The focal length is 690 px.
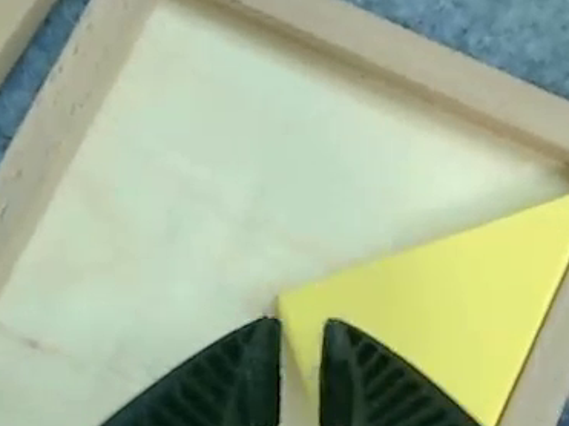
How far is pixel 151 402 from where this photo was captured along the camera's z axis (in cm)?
9.9

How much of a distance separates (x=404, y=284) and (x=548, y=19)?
6.9 cm

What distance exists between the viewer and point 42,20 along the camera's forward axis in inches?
5.97

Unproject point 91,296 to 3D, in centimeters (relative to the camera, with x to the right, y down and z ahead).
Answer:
(-3.9, 1.7, 14.4)

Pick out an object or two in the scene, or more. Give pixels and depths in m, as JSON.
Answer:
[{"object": "yellow triangle", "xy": [465, 285], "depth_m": 0.134}]

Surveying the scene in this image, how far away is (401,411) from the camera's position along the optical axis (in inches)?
3.83

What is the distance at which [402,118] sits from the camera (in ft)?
0.476

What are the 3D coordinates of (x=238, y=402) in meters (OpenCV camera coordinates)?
(-0.007, 0.028, 0.102)

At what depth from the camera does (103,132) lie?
14.8 centimetres

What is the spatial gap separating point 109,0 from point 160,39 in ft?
0.041

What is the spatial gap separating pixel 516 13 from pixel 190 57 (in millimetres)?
72

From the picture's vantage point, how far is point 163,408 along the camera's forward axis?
9.8cm

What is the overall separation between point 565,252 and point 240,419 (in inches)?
2.87

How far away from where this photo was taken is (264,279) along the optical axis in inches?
5.61

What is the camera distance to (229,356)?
0.362ft
